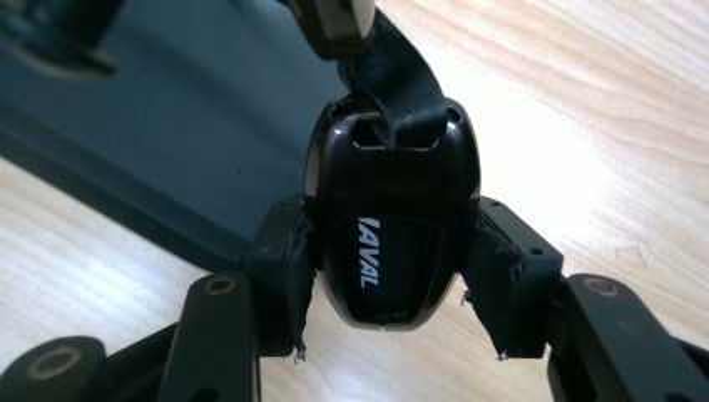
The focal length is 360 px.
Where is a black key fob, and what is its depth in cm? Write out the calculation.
Position in the image: (390, 205)
Opposite edges: (305, 208), (469, 217)
Span in pixels = √((469 − 305)² + (217 − 208)²) = 164 px
Real span ≈ 4.0 cm
Distance from the camera = focal length × real span ÷ span in pixels = 360 × 4.0 ÷ 164 = 8.8 cm
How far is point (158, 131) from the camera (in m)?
0.213
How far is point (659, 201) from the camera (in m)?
0.218
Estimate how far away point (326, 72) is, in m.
0.210
